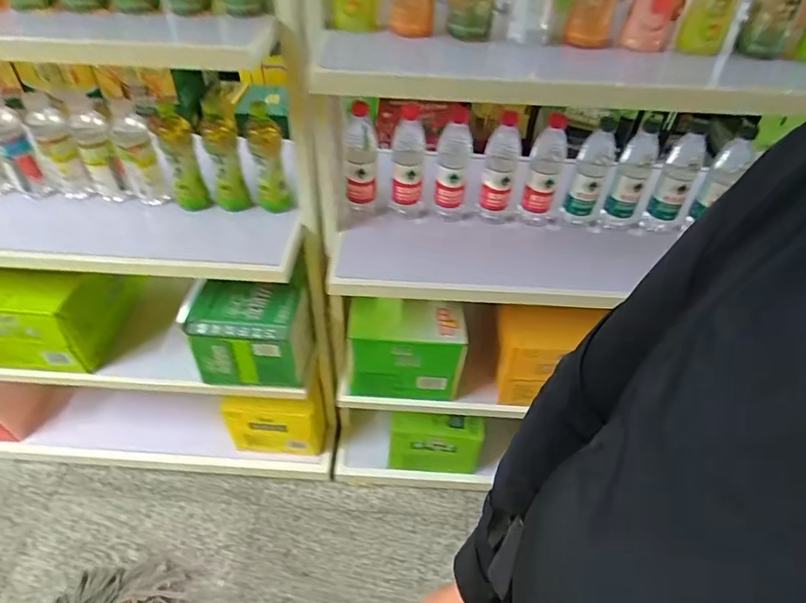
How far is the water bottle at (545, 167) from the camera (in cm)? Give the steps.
Opposite edges: (558, 111), (529, 223)
True size ~ 22.8 cm
Size in the image = sqrt((558 - 529)**2 + (223 - 111)**2) = 116 px
Focal length ~ 510 px
Distance = focal length * true size / size in the image = 510 * 22.8 / 116 = 100.2 cm
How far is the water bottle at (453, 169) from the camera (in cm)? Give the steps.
Opposite edges: (461, 105), (444, 217)
True size ~ 22.1 cm
Size in the image = sqrt((461 - 444)**2 + (217 - 105)**2) = 113 px
Distance = focal length * true size / size in the image = 510 * 22.1 / 113 = 99.7 cm
